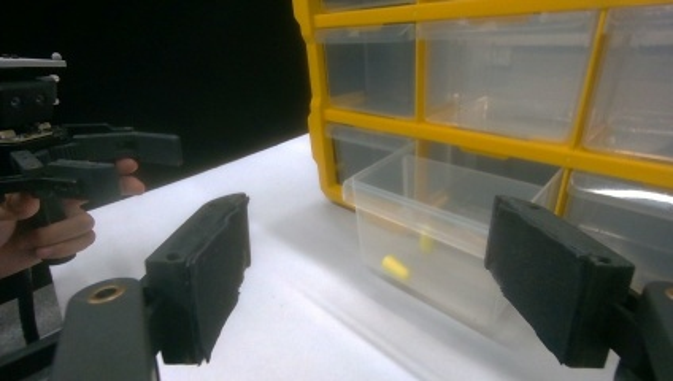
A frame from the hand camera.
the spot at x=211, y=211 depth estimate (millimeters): 85
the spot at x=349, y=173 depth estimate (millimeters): 411
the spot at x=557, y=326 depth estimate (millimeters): 73
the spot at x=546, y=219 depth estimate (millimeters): 84
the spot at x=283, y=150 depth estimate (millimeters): 625
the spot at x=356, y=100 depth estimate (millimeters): 358
